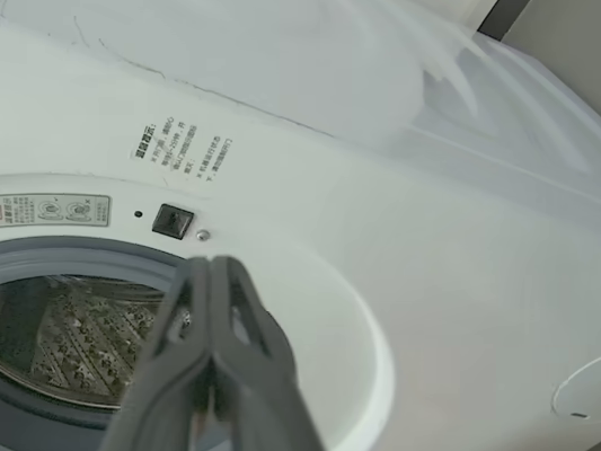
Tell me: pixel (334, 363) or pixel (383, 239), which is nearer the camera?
pixel (383, 239)
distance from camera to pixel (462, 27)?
91 cm
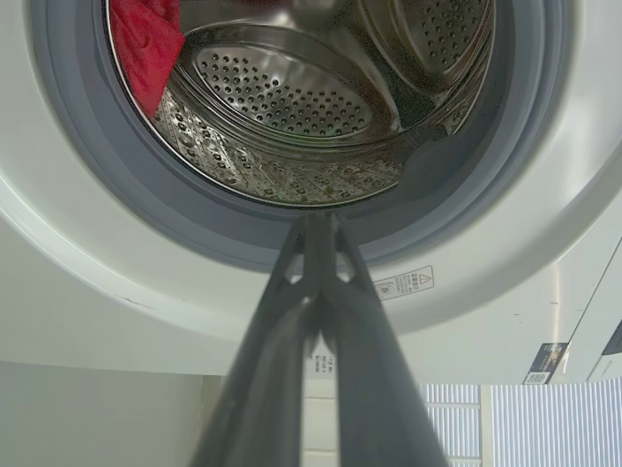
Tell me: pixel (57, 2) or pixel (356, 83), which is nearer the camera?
pixel (57, 2)
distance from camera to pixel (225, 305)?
40 cm
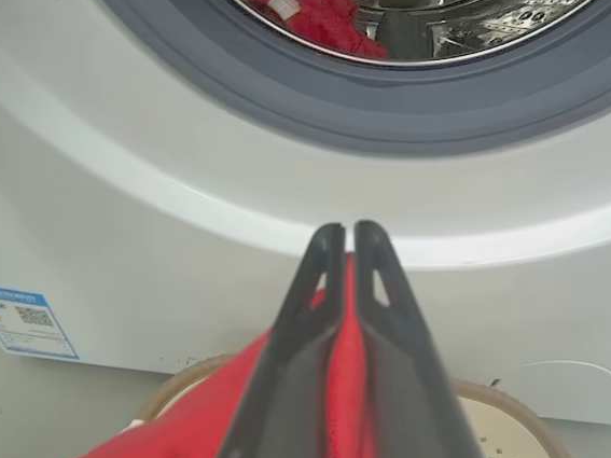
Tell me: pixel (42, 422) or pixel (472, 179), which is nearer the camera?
pixel (472, 179)
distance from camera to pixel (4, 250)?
39 cm
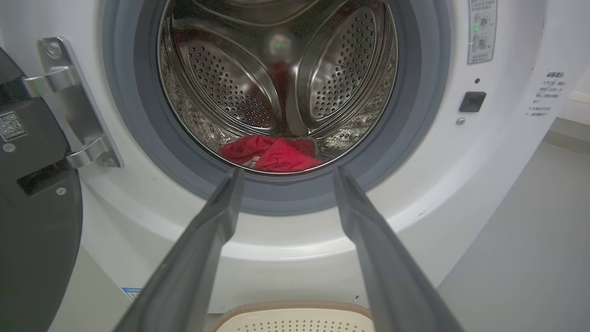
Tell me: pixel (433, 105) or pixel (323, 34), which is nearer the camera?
pixel (433, 105)
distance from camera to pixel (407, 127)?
25 cm
